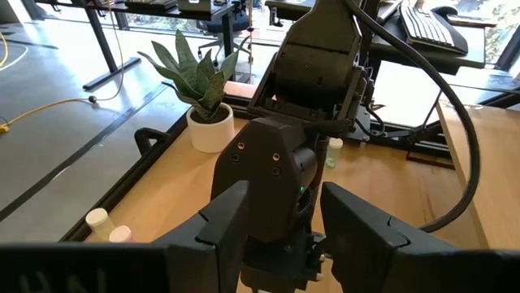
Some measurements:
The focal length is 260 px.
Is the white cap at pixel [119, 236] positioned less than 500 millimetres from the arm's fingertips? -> Yes
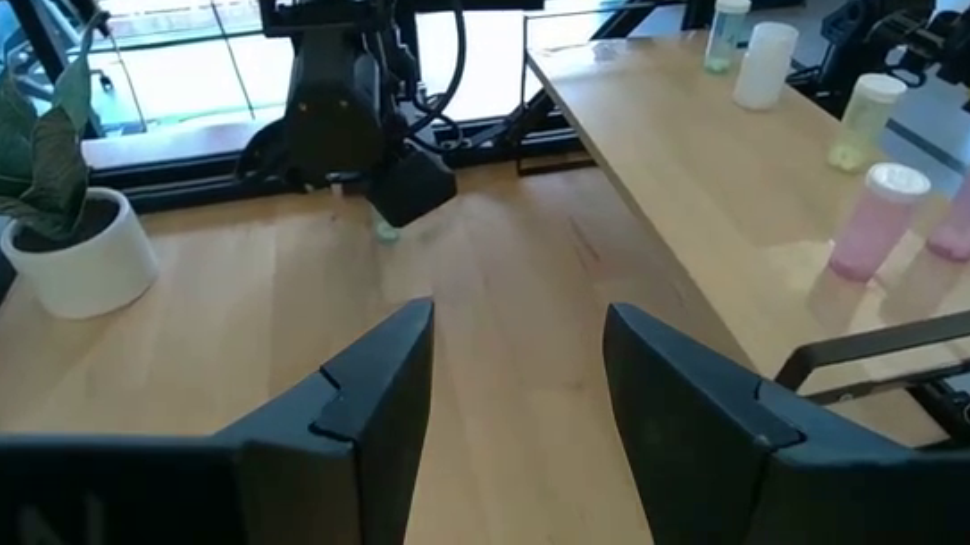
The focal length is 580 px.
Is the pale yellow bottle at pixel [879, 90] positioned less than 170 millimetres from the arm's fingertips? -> No
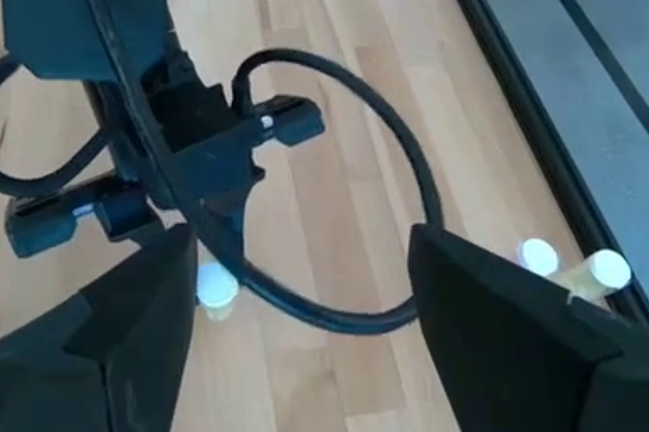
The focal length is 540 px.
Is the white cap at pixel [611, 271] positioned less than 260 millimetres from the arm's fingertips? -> No
